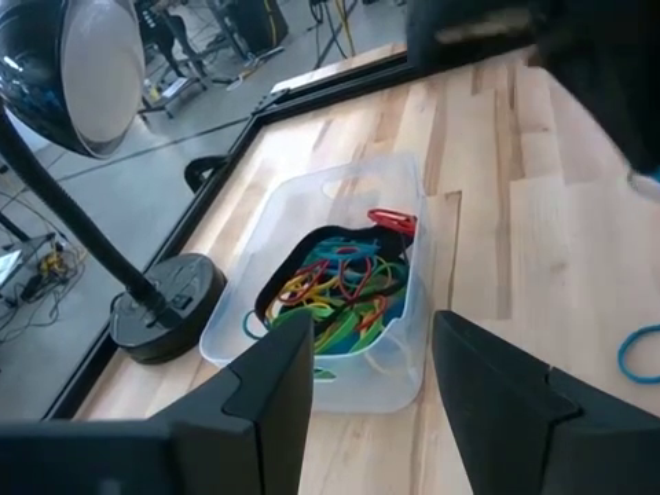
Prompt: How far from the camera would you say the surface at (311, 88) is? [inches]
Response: It's about 29.9 in away.

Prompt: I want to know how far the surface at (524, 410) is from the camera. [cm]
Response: Roughly 6.4 cm from the viewpoint.

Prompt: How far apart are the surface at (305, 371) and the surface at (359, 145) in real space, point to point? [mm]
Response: Estimated: 515 mm.

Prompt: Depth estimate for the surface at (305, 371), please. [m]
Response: Looks like 0.088 m.

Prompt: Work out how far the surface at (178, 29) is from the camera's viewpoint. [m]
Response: Estimated at 4.311 m.

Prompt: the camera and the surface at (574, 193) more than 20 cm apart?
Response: yep

